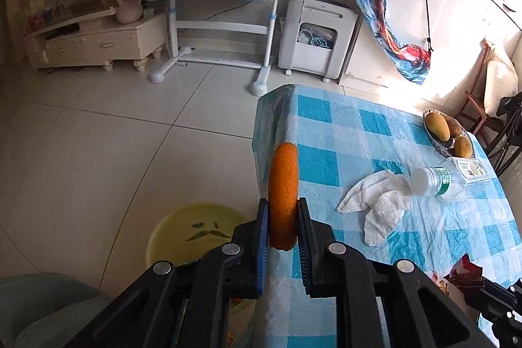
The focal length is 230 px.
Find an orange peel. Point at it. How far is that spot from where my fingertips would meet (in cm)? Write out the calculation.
Where the fingertips would meet: pixel (278, 207), depth ≈ 13.1 cm
Orange peel: pixel (283, 185), depth ≈ 12.1 cm
Ahead = object depth - fingertip depth = 12.1 - 13.1 = -1.0 cm
Right of the fingertips ≈ 0.3 cm
Down from the fingertips ≈ -1.5 cm
Straight-line distance = sqrt(ahead^2 + right^2 + down^2) = sqrt((-1.0)^2 + 0.3^2 + (-1.5)^2) = 1.8 cm
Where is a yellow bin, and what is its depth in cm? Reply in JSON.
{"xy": [196, 233], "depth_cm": 46.1}
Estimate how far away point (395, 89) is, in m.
1.24
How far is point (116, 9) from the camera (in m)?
0.83
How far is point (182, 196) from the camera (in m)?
0.67
